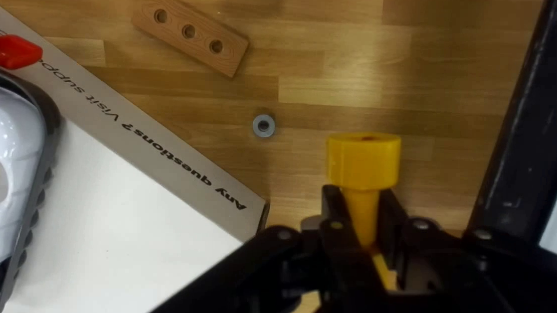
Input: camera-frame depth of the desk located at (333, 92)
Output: ~38.0 cm
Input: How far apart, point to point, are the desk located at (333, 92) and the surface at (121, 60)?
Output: ~22.3 cm
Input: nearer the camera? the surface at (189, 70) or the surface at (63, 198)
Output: the surface at (63, 198)
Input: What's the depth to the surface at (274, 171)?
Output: ~40.7 cm
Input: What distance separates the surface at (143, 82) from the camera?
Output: ~39.5 cm
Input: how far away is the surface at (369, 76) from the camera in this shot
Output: ~37.3 cm
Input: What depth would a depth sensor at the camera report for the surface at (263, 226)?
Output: ~35.9 cm
